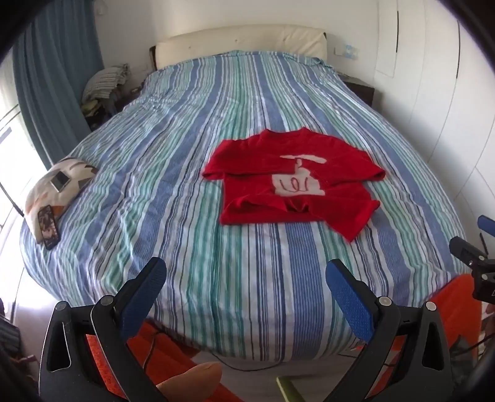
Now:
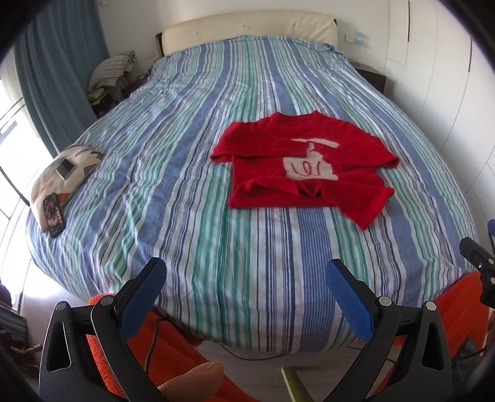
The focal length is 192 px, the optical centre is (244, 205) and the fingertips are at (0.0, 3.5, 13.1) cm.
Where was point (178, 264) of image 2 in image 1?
[173, 277]
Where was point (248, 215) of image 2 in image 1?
[239, 231]
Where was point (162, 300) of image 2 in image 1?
[158, 312]
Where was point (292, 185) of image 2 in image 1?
[281, 201]
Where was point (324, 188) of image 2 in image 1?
[312, 204]
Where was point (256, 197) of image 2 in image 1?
[246, 213]
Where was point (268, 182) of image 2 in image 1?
[258, 199]
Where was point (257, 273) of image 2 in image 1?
[249, 285]
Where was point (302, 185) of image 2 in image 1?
[290, 201]
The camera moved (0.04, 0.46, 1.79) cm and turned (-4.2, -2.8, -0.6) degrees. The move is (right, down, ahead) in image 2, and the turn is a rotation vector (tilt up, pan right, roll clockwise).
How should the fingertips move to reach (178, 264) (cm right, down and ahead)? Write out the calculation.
Same point in image 1: (173, 277)
Lens distortion: too large to triangulate
Depth ≈ 31.0 cm
Right of the camera ≈ -11.6 cm
Down from the camera ≈ 10.3 cm
Offset = (right, down, depth) - fingertips = (-11.6, 10.3, 31.0) - (0.0, 3.5, 13.1) = (-11.6, 6.8, 17.9) cm
Between the fingers? no
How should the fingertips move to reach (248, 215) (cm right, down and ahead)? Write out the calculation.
Same point in image 1: (239, 231)
Lens distortion: small
Without the rotation = (239, 231) rotated by (4.2, 2.8, 0.6) degrees = (248, 217)
Parallax in y = 217 - 215 = 2 px, too small to triangulate
Depth ≈ 35.7 cm
Right of the camera = (x - centre x) · depth / focal length = (248 - 244) · 35.7 / 192 = 0.7 cm
Down from the camera = (y - centre y) · depth / focal length = (215 - 205) · 35.7 / 192 = 1.9 cm
Offset = (right, down, depth) - fingertips = (0.7, 1.9, 35.7) - (0.0, 3.5, 13.1) = (0.7, -1.6, 22.6) cm
Between the fingers? no
